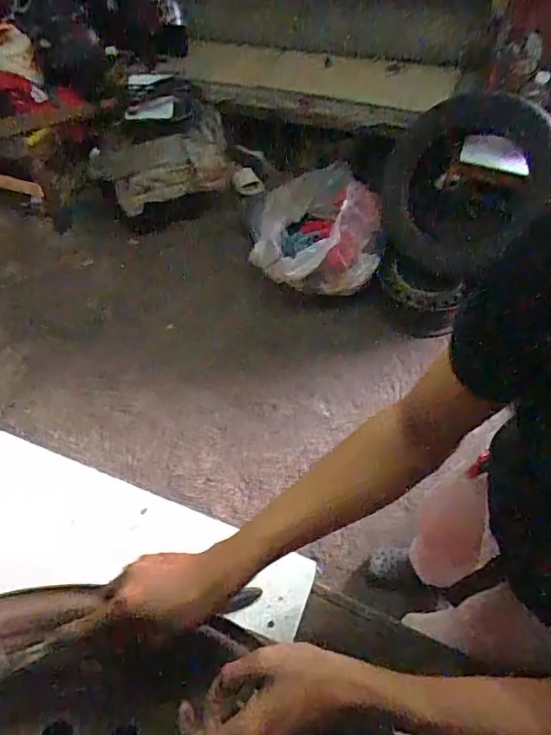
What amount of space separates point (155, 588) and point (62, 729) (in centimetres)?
17.5

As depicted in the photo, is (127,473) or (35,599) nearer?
(35,599)

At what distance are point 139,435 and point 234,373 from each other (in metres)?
0.373

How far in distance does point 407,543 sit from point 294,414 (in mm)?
917

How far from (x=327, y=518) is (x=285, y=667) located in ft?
0.416

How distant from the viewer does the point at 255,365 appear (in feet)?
5.490

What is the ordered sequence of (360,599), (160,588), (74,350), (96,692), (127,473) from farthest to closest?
(74,350) > (127,473) > (360,599) > (96,692) > (160,588)

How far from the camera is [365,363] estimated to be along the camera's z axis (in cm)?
178.7

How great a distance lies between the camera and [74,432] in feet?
4.601

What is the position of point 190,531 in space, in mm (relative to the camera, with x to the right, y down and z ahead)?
(-121, 232, 706)

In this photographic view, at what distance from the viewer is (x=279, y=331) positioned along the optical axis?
1.701 metres

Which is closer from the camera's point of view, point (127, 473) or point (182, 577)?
point (182, 577)

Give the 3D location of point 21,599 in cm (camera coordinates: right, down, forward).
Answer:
(-23.5, 21.4, 46.2)

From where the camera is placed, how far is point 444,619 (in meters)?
0.657

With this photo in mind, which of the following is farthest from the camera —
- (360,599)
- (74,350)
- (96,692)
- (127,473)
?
(74,350)

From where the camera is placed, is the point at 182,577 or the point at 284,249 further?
the point at 284,249

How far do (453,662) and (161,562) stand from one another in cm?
41.9

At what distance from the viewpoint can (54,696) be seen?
47.5 centimetres

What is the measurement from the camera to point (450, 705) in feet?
1.280

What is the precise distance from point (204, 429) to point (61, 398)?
45.1cm

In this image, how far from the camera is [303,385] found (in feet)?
5.725

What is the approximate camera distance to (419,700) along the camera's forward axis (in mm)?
386

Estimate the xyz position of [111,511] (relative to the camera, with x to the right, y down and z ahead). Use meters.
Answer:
(-0.234, 0.206, 0.713)
